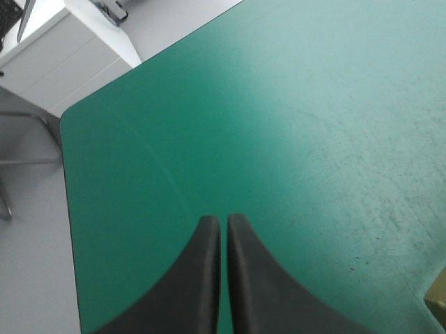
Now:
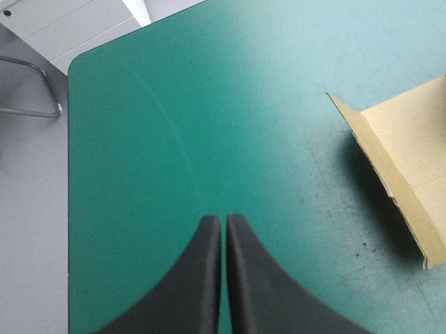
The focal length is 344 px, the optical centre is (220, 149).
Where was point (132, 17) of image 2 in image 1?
[119, 58]
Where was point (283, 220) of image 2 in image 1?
[277, 244]
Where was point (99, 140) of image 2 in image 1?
[94, 186]
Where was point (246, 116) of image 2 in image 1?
[230, 145]
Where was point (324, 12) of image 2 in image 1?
[291, 38]
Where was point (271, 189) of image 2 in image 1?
[261, 214]
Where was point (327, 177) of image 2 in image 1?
[313, 196]
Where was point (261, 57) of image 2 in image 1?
[238, 87]
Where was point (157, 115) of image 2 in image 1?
[147, 155]
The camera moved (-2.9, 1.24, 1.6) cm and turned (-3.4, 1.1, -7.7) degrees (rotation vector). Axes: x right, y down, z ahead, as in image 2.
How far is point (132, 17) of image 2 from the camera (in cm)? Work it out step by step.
In image 1: (119, 58)
Lens distortion: small
Without the rotation = (119, 58) rotated by (3.4, -1.1, 7.7) degrees = (125, 22)
Disparity in x = 125 − 132 = -7 px, too small to triangulate
Depth ≈ 150.5 cm
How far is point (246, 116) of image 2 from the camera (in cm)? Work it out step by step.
In image 1: (230, 145)
Lens distortion: small
Without the rotation = (230, 145) rotated by (3.4, -1.1, 7.7) degrees = (225, 126)
Disparity in x = 225 − 246 = -21 px
Pixels from centre = 225 − 220 = 5 px
Depth = (focal length × move right − pixels from centre × move ahead) ÷ disparity = (344 × (-2.9) − 5 × 1.6) ÷ (-21) = (-997.6 − 8) ÷ (-21) = -1005.6 ÷ (-21) = 47.9 cm
